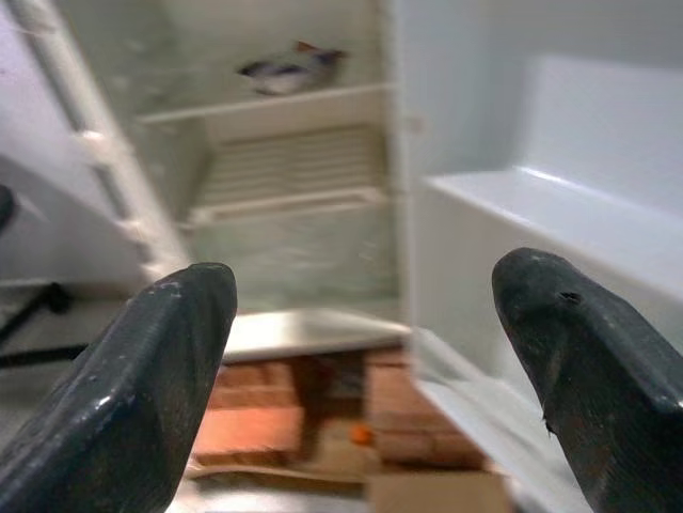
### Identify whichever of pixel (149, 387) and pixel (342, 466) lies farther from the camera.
pixel (342, 466)

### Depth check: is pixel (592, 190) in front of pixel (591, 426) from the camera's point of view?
no

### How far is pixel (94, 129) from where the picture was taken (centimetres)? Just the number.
53.1

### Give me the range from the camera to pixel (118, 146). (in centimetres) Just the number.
57.0

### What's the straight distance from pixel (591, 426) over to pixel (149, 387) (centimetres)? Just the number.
6.9

